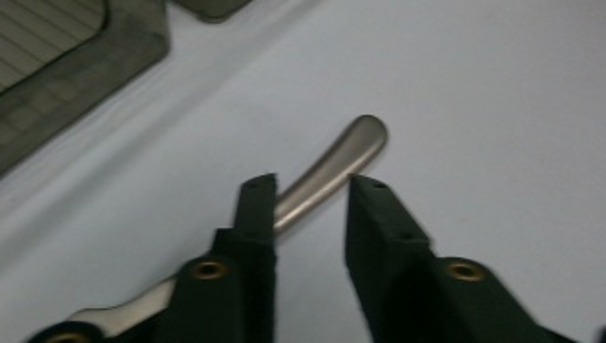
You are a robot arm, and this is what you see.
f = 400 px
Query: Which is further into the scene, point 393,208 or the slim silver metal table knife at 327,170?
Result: the slim silver metal table knife at 327,170
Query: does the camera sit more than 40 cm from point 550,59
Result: no
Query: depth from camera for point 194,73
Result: around 18.9 cm
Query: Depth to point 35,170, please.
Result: around 14.8 cm
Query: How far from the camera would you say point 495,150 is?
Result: around 19.0 cm
